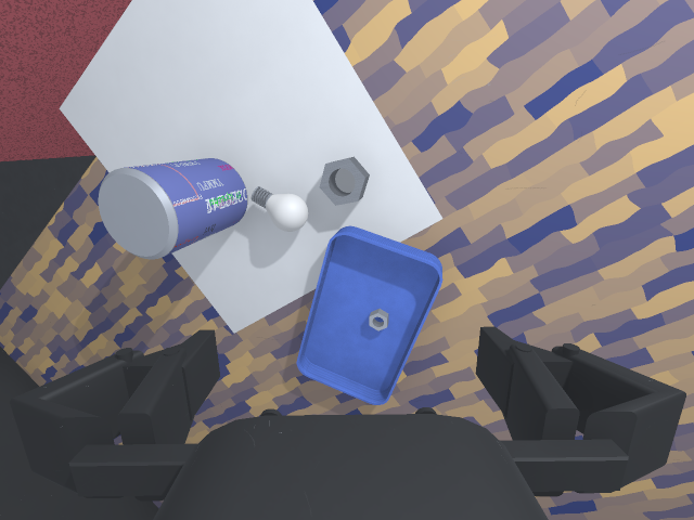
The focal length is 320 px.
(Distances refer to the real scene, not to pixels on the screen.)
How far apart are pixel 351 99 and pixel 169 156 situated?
0.691 feet

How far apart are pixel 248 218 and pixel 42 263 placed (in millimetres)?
359

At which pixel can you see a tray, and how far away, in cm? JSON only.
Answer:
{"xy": [350, 304], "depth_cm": 35.6}

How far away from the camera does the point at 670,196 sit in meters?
0.25

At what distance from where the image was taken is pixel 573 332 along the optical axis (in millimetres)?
306

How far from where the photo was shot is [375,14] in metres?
0.26

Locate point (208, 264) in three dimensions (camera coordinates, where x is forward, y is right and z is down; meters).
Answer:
(0.392, -0.167, 0.006)

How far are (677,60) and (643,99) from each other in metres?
0.03

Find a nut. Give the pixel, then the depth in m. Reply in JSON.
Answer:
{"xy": [333, 187], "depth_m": 0.304}

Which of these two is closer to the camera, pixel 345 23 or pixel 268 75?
pixel 345 23

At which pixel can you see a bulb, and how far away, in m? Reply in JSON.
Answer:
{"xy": [282, 208], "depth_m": 0.300}

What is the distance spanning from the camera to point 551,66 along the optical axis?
9.47 inches

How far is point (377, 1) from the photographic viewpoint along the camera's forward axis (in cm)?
25.4

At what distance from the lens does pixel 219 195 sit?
0.974ft

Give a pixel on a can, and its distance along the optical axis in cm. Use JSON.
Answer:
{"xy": [170, 204], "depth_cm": 24.4}

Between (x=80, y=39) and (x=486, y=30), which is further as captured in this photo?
(x=80, y=39)

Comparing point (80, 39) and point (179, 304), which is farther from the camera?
point (80, 39)

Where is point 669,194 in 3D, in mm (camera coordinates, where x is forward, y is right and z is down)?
(249, 248, -51)

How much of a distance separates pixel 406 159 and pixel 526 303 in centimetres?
17.8

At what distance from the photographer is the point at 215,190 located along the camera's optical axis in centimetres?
29.3

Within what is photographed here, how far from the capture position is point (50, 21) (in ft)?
1.82
